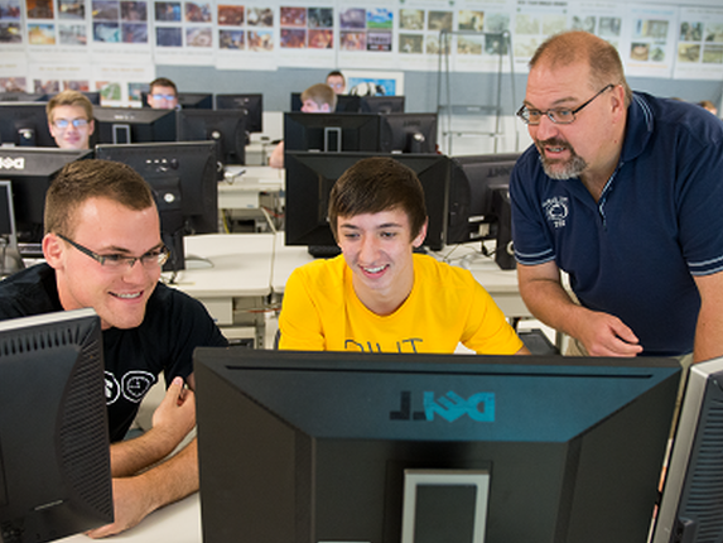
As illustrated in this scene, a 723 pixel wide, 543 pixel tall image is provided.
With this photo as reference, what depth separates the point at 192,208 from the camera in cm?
272

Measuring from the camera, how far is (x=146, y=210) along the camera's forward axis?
1.40 m

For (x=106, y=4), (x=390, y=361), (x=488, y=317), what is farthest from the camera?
(x=106, y=4)

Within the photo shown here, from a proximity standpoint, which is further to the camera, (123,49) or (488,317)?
(123,49)

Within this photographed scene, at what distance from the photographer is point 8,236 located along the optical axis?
261 centimetres

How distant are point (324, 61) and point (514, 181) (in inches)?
237

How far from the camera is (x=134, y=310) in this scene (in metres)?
1.42

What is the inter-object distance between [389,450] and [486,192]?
84.0 inches

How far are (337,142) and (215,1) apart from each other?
4.10m

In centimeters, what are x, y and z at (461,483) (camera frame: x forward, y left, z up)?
(75, -11, -23)

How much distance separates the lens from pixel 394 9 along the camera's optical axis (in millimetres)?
7382

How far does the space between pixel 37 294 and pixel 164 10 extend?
21.3 ft

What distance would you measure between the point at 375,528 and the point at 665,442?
0.36 m

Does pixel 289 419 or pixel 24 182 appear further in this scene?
pixel 24 182

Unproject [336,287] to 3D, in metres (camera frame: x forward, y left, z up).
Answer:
(1.63, 0.06, -0.04)

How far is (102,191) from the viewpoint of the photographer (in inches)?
53.8

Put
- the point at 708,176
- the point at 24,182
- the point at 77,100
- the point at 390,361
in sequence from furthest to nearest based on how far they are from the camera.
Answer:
the point at 77,100 > the point at 24,182 > the point at 708,176 > the point at 390,361

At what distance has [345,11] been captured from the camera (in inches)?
288

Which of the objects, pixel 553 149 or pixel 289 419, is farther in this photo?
pixel 553 149

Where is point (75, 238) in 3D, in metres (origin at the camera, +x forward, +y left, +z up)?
(1.38, 0.56, 0.07)

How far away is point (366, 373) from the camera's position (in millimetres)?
764

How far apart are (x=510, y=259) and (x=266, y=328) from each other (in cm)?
103

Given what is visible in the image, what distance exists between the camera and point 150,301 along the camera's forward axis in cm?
156
